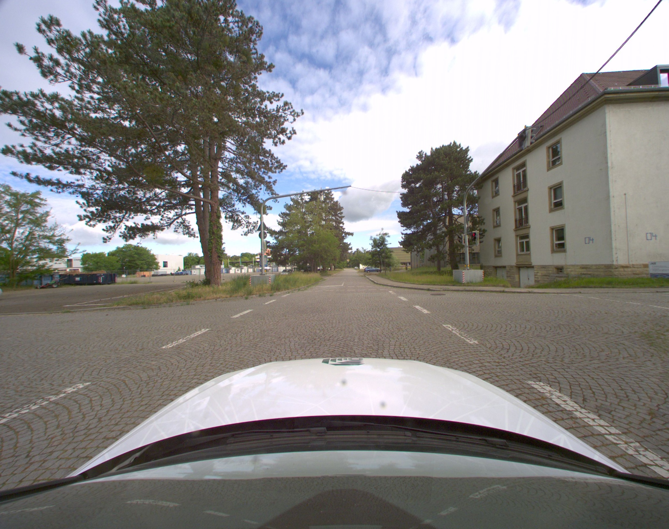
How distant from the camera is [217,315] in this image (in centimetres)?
854

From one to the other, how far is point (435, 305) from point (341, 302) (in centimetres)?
359

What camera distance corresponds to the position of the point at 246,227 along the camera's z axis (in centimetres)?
2343

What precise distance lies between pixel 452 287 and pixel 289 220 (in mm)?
44427

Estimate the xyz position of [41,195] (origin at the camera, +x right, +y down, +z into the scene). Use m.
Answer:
(-30.69, -6.86, 25.83)

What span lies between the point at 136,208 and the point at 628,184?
32.5 metres

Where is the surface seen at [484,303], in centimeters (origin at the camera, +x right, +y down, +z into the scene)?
(519, 144, 895)

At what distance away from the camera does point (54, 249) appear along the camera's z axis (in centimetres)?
2434

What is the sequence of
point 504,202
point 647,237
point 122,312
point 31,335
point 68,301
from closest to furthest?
1. point 31,335
2. point 122,312
3. point 68,301
4. point 647,237
5. point 504,202

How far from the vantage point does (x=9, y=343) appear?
581 cm

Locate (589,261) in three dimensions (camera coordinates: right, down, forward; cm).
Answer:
(1811, -8, 1814)

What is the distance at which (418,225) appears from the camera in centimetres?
3009

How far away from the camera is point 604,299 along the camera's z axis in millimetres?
9159

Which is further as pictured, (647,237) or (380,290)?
(647,237)

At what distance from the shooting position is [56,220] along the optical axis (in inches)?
1093

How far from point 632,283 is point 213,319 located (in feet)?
66.4

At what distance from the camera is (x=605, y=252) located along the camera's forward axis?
55.5 ft

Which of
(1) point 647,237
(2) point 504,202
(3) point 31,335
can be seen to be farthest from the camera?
(2) point 504,202

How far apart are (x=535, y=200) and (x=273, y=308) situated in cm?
2574

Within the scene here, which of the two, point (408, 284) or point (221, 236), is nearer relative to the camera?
point (221, 236)

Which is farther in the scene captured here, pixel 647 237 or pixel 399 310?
pixel 647 237

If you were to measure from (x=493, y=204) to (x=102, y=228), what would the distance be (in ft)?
122

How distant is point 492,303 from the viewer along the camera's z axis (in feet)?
29.3
